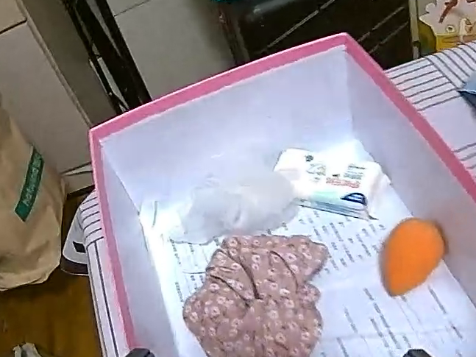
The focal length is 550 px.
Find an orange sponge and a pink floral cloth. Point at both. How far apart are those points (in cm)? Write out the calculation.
Orange sponge: pixel (410, 260), depth ≈ 35.9 cm
Pink floral cloth: pixel (259, 308), depth ≈ 35.3 cm
Difference in the image plane ≈ 10.5 cm
Depth difference = 35.9 − 35.3 = 0.6 cm
Total distance = √(difference in the image plane² + depth difference²) = √(10.5² + 0.6²) = 10.5 cm
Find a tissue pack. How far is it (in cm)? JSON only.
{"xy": [332, 182], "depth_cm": 41.8}
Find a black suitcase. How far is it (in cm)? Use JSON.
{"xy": [327, 5], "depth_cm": 93.3}
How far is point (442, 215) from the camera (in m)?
0.348
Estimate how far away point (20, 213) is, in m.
1.039
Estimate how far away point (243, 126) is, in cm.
42.3
